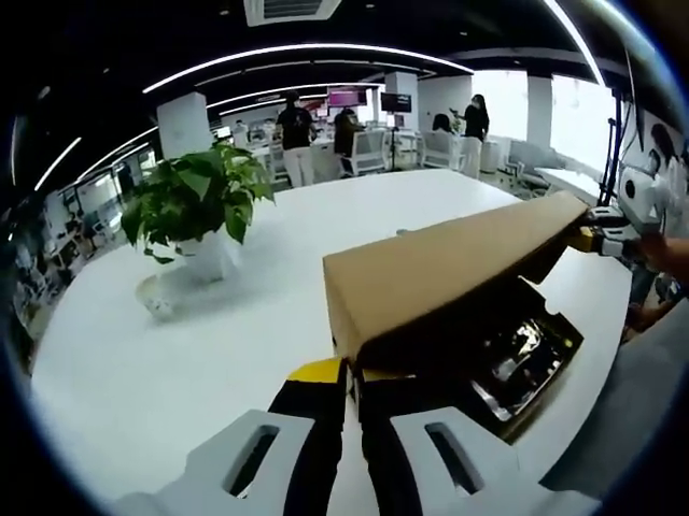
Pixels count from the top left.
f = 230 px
Report the depth value at the spot at pixel (496, 113). Report lengths in metres. A rough figure will do. Reply in plain English.
Approximately 3.7 metres.
How far do you reckon the spot at pixel (496, 113) is from the spot at pixel (214, 283) (metres)? A rough figure will do. Reply in plain English.
About 6.0 metres.
Between the spot at pixel (336, 104) and the spot at pixel (509, 115), which is nearer the lens? Reply in plain English.
The spot at pixel (336, 104), I think.
More than 1 metre between the camera and the spot at pixel (384, 101)? Return a boolean.
True
So is the spot at pixel (379, 156) further from the camera than 1.4 metres, would you say? Return a boolean.
True
Please report the distance between the lens and the spot at pixel (200, 405). Report lengths in metres. A rough figure will do. Reply in plain English.
Roughly 0.2 metres from the viewpoint.
Give the depth of the spot at pixel (214, 283) relative to the camera. Report lengths in metres. A rough figure will do. Reply in plain English.
0.5 metres, roughly.
Distance, the spot at pixel (379, 156) to the spot at pixel (200, 405) (metres)? A rough figure will do. Reply in plain English.
Close to 3.0 metres.
